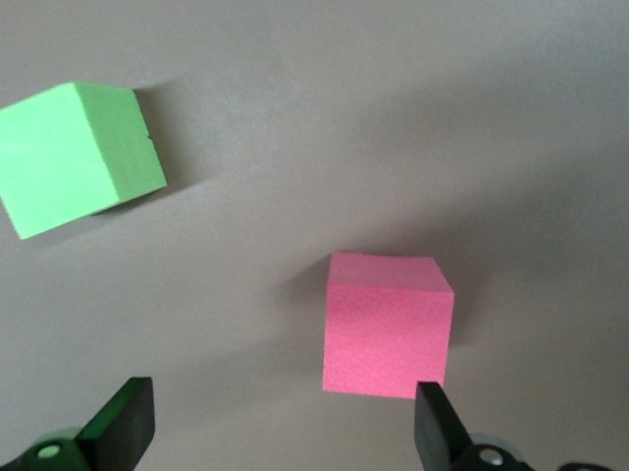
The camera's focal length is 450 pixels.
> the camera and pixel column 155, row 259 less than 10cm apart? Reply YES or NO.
NO
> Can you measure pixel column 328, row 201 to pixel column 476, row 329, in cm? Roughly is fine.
12
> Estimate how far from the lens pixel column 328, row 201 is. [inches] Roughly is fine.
10
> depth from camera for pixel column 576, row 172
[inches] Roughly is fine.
10
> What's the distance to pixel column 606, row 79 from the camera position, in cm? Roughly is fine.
24
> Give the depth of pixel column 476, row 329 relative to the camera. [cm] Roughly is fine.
28
